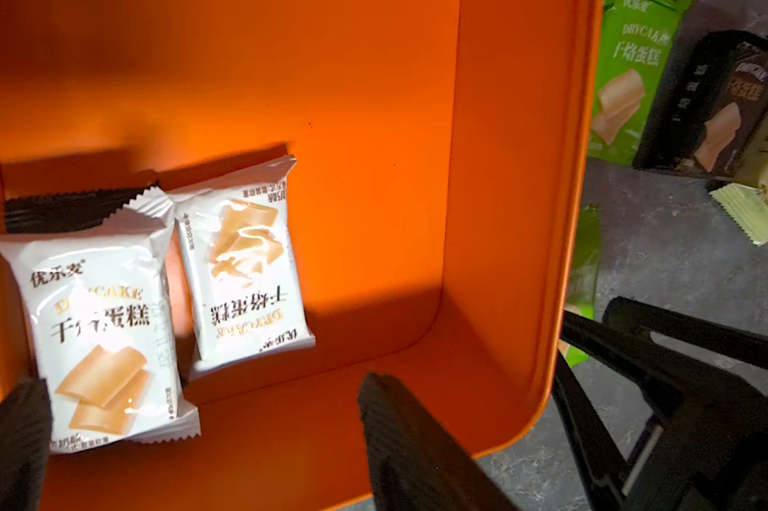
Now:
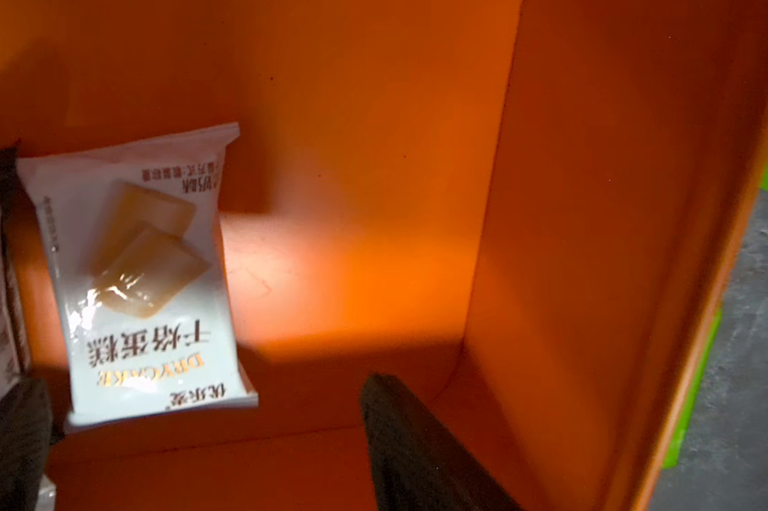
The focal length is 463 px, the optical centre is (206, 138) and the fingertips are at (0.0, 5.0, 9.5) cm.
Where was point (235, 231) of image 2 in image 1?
[296, 224]
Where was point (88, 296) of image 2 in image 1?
[211, 277]
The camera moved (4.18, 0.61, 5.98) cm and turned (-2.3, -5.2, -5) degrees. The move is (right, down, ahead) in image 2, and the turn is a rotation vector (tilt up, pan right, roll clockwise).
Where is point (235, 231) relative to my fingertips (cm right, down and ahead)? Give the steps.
Match in image 1: (296, 224)
Lens distortion: small
Without the rotation = (296, 224) rotated by (2.3, 5.2, 5) degrees = (332, 216)
Disparity in x = 332 − 235 = 97 px
Pixels from centre = 332 − 206 = 126 px
Depth = (focal length × move right − pixels from centre × move ahead) ÷ disparity = (463 × 4.18 − 126 × 5.98) ÷ 97 = (1935.34 − 753.48) ÷ 97 = 1181.86 ÷ 97 = 12.2 cm
Right of the camera ≈ 0.8 cm
Down from the camera ≈ 2.3 cm
Offset = (right, down, depth) − fingertips = (0.8, 2.3, 12.2) − (0.0, 5.0, 9.5) = (0.8, -2.7, 2.7) cm
Between the fingers? no
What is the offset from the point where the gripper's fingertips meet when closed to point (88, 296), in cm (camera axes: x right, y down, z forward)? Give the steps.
Match in image 1: (211, 277)
Lens distortion: small
Without the rotation = (211, 277) rotated by (2.3, 5.2, 5) degrees = (242, 259)
Disparity in x = 242 − 88 = 154 px
Pixels from centre = 242 − 206 = 36 px
Depth = (focal length × move right − pixels from centre × move ahead) ÷ disparity = (463 × 4.18 − 36 × 5.98) ÷ 154 = (1935.34 − 215.28) ÷ 154 = 1720.06 ÷ 154 = 11.2 cm
Right of the camera ≈ -2.9 cm
Down from the camera ≈ 3.6 cm
Offset = (right, down, depth) − fingertips = (-2.9, 3.6, 11.2) − (0.0, 5.0, 9.5) = (-2.9, -1.4, 1.7) cm
Between the fingers? no
